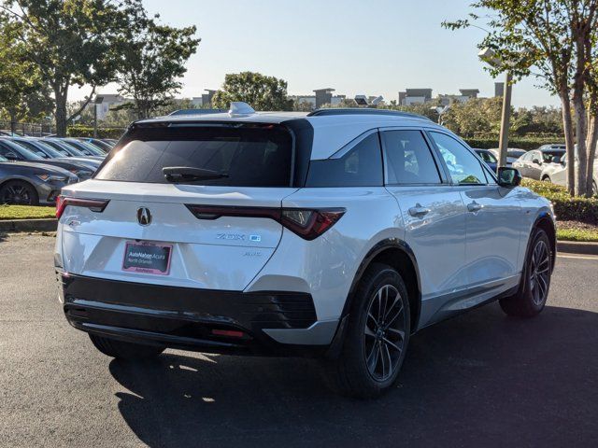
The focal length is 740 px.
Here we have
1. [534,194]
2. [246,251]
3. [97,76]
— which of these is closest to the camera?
[246,251]

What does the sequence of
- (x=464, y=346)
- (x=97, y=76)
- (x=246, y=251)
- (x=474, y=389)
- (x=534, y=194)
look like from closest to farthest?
(x=246, y=251) < (x=474, y=389) < (x=464, y=346) < (x=534, y=194) < (x=97, y=76)

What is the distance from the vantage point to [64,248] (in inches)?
176

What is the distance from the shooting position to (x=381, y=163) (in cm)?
490

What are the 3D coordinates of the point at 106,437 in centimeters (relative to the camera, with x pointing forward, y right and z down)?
(389, -101, 112)

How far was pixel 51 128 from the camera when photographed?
63938 millimetres

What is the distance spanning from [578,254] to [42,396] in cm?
900

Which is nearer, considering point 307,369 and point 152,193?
point 152,193

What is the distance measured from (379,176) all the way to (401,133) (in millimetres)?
618

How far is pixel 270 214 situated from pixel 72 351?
2345mm

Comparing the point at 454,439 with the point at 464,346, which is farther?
the point at 464,346

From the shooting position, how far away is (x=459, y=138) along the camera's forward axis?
6109mm

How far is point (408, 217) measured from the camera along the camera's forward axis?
4785mm

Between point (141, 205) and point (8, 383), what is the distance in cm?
155

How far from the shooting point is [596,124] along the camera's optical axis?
622 inches

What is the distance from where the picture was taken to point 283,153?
13.8 ft

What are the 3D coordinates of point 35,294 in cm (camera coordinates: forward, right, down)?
(736, -260, 70)

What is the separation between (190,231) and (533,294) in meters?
4.08

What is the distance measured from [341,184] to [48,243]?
304 inches

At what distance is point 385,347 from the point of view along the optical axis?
4707 millimetres

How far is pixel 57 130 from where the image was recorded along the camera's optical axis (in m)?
44.9

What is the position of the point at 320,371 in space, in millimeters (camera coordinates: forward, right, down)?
(4703, 139, 937)

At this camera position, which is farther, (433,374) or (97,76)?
(97,76)
